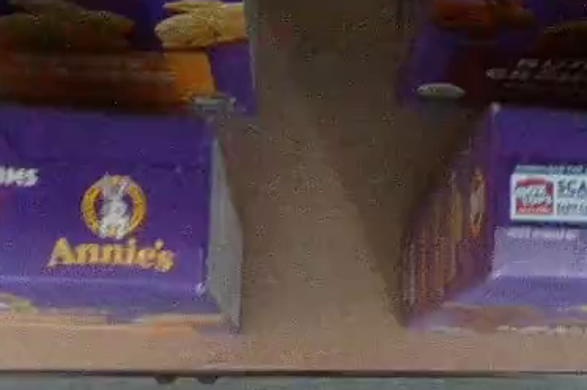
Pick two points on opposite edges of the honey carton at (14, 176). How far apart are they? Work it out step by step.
Real size: about 4.8 cm
Endpoints: (7, 292), (19, 107)
Size in pixels = sqrt((19 - 7)^2 + (292 - 107)^2) = 185 px
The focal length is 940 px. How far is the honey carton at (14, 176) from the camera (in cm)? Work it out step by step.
Distance from the camera = focal length * real size / size in pixels = 940 * 4.8 / 185 = 24.4 cm
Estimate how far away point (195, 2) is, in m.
0.33
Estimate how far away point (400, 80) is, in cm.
44.1
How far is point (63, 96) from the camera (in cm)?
43.1
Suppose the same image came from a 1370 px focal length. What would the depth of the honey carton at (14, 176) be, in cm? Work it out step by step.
Distance from the camera = focal length * real size / size in pixels = 1370 * 4.8 / 185 = 35.5 cm
